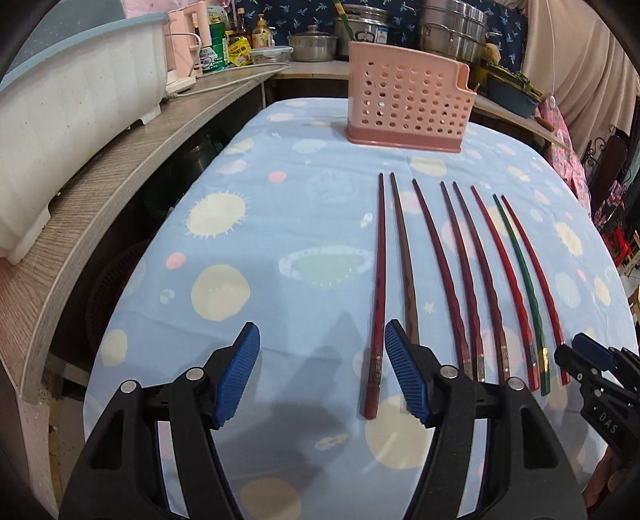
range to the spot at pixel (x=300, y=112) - 39.0 cm.
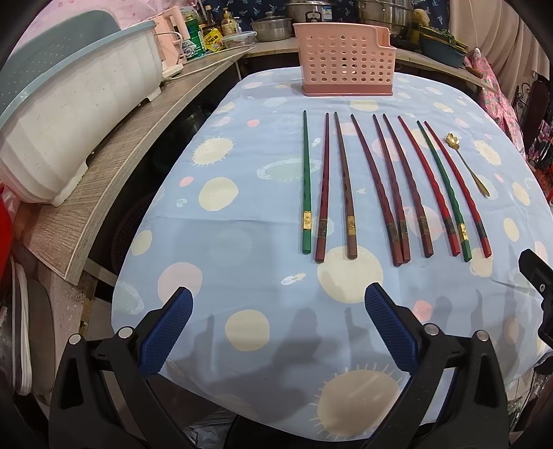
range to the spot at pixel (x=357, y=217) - 18.8 cm.
